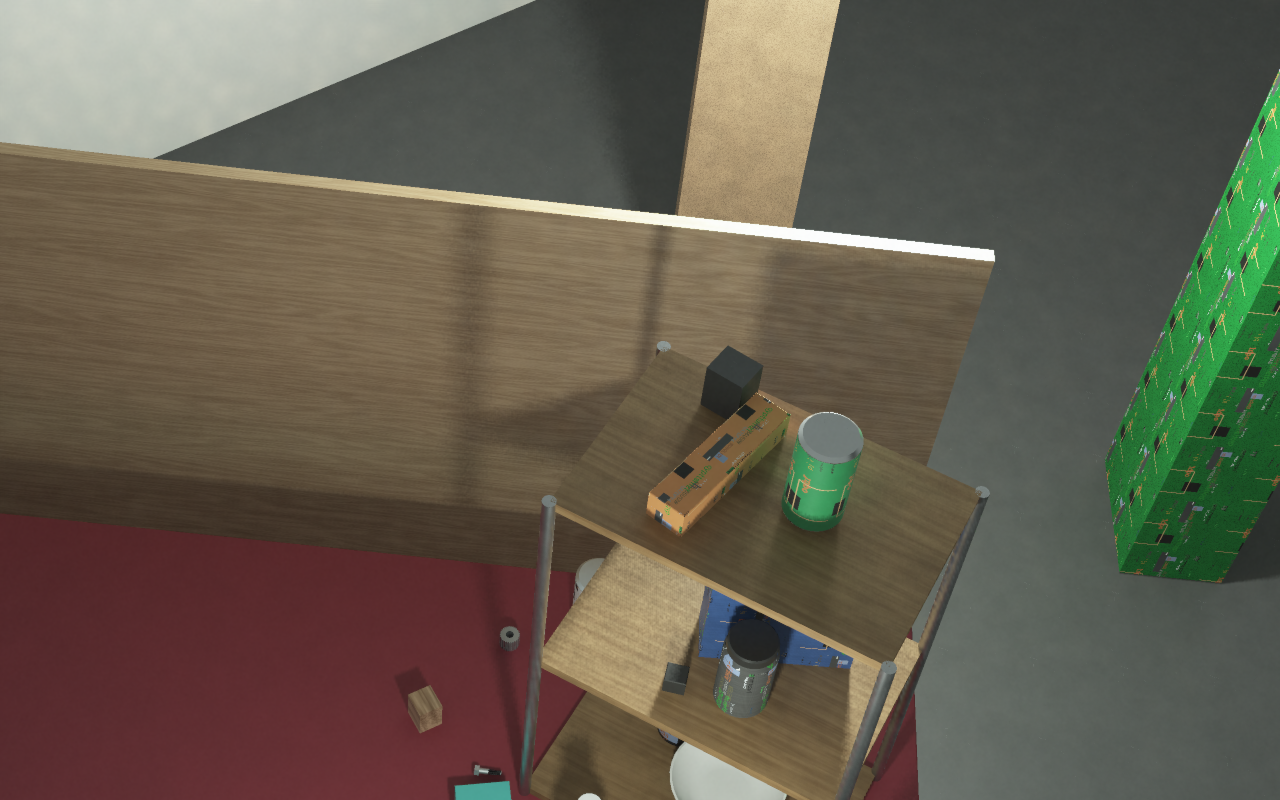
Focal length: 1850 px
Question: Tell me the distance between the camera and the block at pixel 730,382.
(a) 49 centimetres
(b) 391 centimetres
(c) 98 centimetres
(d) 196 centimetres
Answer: d

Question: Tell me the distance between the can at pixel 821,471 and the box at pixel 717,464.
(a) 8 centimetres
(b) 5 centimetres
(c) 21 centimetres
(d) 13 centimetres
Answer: d

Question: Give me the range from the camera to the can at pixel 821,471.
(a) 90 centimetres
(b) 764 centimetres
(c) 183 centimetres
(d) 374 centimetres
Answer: c

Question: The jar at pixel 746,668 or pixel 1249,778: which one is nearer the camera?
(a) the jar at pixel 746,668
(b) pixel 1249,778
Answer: a

